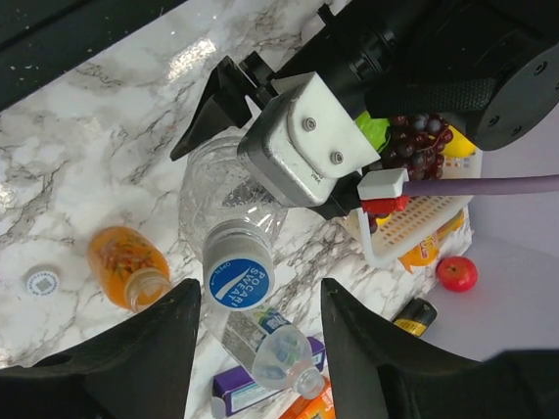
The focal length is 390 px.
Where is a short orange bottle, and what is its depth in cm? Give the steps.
Pixel: (130, 266)
Edges: (99, 283), (156, 249)
Size in the image = √((156 - 99)² + (283 - 249)²) = 66 px
True size ≈ 5.9 cm
Depth = focal length × true size / size in the image = 390 × 5.9 / 66 = 34.9 cm
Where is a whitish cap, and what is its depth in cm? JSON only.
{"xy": [42, 283], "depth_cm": 37.0}
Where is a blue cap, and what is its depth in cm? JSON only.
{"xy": [239, 277], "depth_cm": 15.8}
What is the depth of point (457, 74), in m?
0.173
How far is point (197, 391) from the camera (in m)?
0.549
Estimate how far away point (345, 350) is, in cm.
9.7
